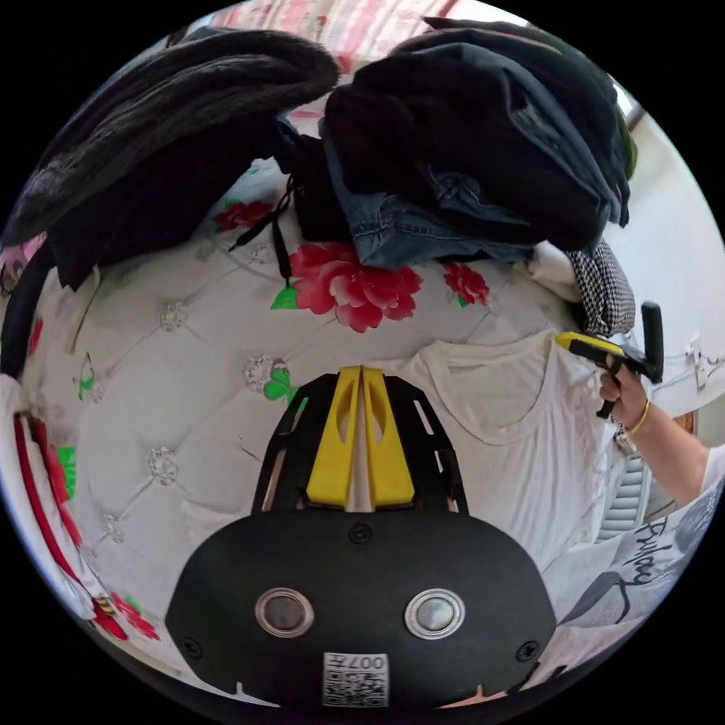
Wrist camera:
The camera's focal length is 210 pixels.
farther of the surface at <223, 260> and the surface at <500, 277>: The surface at <500, 277>
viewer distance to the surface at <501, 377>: 0.22 m
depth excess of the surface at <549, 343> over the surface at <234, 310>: 0.09 m
